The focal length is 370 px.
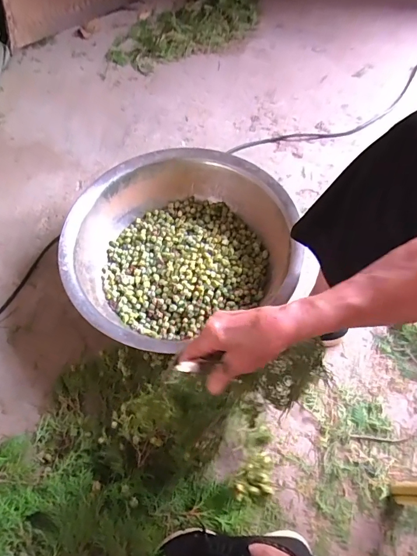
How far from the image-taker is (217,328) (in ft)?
1.20

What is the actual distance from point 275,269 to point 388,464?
0.39 metres

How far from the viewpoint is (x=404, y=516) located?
599 millimetres

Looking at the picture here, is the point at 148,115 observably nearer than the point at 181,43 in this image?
Yes

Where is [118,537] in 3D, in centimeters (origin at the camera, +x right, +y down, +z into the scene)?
(-12.6, 35.9, 50.5)

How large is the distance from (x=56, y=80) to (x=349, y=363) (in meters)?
1.12

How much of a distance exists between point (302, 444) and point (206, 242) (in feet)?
1.38

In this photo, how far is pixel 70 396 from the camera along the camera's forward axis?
66.3cm

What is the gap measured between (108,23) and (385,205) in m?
1.20

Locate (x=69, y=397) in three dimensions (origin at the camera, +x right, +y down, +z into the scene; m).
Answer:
(-0.256, 0.218, 0.664)

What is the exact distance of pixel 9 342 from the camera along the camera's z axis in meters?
0.72

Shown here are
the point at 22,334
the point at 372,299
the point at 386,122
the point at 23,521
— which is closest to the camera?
the point at 372,299

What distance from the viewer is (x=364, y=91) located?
108.1cm

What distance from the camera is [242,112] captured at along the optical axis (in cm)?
105.1

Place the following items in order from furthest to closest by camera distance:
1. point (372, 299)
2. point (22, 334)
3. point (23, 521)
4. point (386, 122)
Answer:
point (386, 122) > point (22, 334) > point (23, 521) > point (372, 299)

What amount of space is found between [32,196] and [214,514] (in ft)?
2.62

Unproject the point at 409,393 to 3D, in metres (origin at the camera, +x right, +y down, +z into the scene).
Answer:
(0.355, 0.206, 0.686)

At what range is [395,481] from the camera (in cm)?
61.9

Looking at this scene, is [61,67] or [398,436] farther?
[61,67]

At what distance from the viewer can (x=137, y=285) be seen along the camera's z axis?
762 mm

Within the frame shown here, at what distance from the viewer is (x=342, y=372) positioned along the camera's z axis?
0.71 meters

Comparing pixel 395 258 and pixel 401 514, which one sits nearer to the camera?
pixel 395 258

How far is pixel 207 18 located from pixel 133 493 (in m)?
1.32
